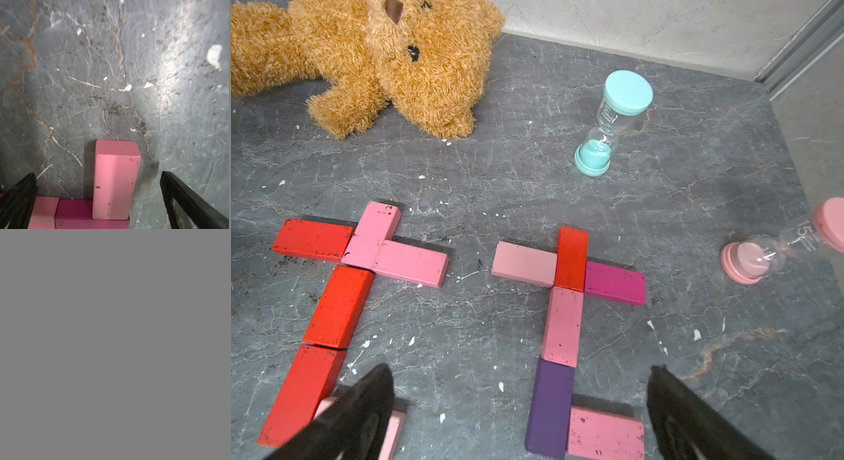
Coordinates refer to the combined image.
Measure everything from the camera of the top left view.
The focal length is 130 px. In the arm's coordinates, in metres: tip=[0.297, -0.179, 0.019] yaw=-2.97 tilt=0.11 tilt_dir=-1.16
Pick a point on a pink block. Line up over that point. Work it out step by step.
Pink block: pixel (115, 178)
Going straight down, the gripper lands at: (100, 181)
Error right in the image ≈ 0.011 m
Error up in the image ≈ 0.009 m
Image right, in the arm's axes = (cos(yaw), sin(yaw)) = (cos(-2.97), sin(-2.97)) = (-0.985, -0.171)
Image up, in the arm's axes = (-sin(yaw), cos(yaw)) = (0.171, -0.985)
Move = error right × image right + error up × image up = 0.011 × (-0.985, -0.171) + 0.009 × (0.171, -0.985) = (-0.009, -0.011) m
Target = tip + move = (0.297, -0.179) + (-0.009, -0.011) = (0.288, -0.190) m
Length of the move = √((-0.009)² + (-0.011)²) = 0.014 m
Lined up to begin with (within 0.02 m)? 0.014 < 0.02, so yes
